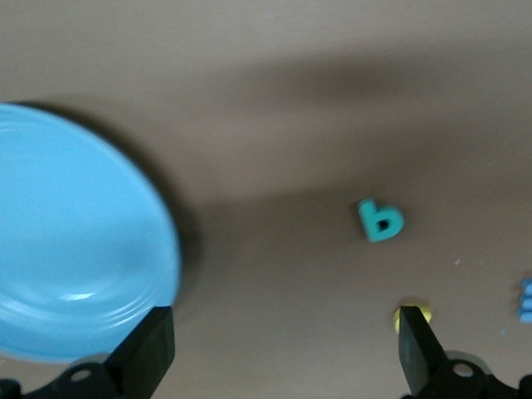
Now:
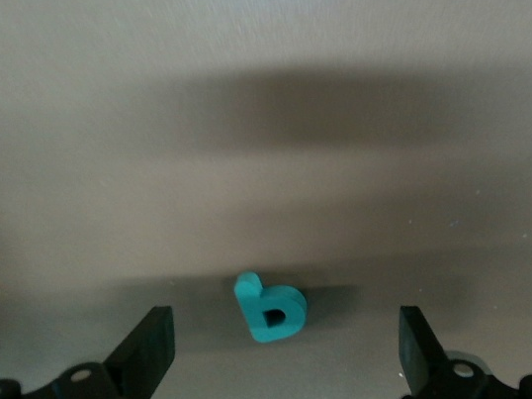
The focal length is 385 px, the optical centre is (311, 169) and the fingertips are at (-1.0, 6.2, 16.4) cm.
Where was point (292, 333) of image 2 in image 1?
[394, 234]
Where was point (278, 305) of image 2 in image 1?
[385, 217]
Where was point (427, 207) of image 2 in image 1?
[475, 151]
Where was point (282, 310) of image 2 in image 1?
[388, 220]
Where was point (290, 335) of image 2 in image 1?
[393, 235]
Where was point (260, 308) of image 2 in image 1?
[374, 220]
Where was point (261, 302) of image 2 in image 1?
[375, 217]
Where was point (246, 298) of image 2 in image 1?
[365, 215]
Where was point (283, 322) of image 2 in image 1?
[389, 228]
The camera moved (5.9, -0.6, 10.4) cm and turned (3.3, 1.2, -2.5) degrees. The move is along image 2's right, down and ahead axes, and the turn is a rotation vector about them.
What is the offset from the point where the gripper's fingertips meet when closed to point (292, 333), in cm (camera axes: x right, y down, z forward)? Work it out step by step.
Same point in image 1: (394, 234)
Lens distortion: small
Corrected for the turn = (394, 234) rotated by (-3.3, -1.2, 2.5) degrees = (383, 260)
Parallax in x = 383 - 292 = 91 px
Pixels from centre = 383 - 311 = 72 px
Depth = (focal length * move right - pixels from centre * move ahead) / parallax = (385 * 5.9 - 72 * 10.4) / 91 = (2271.5 - 748.8) / 91 = 1522.7 / 91 = 16.7 cm
Right of the camera = (x - centre x) * depth / focal length = (292 - 311) * 16.7 / 385 = -0.8 cm
Down from the camera = (y - centre y) * depth / focal length = (333 - 169) * 16.7 / 385 = 7.1 cm
From the fingertips = (right, down, depth) - fingertips = (-0.8, 7.1, 16.7) - (-1.0, 6.2, 16.4) = (0.2, 0.9, 0.3) cm
Between the fingers? yes
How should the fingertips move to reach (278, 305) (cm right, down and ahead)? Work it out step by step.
Same point in image 1: (385, 217)
Lens distortion: small
Corrected for the turn = (385, 217) rotated by (-3.3, -1.2, 2.5) degrees = (375, 243)
Parallax in x = 375 - 278 = 97 px
Pixels from centre = 375 - 311 = 64 px
Depth = (focal length * move right - pixels from centre * move ahead) / parallax = (385 * 5.9 - 64 * 10.4) / 97 = (2271.5 - 665.6) / 97 = 1605.9 / 97 = 16.6 cm
Right of the camera = (x - centre x) * depth / focal length = (278 - 311) * 16.6 / 385 = -1.4 cm
Down from the camera = (y - centre y) * depth / focal length = (305 - 169) * 16.6 / 385 = 5.9 cm
From the fingertips = (right, down, depth) - fingertips = (-1.4, 5.9, 16.6) - (-1.0, 6.2, 16.4) = (-0.4, -0.3, 0.2) cm
Between the fingers? yes
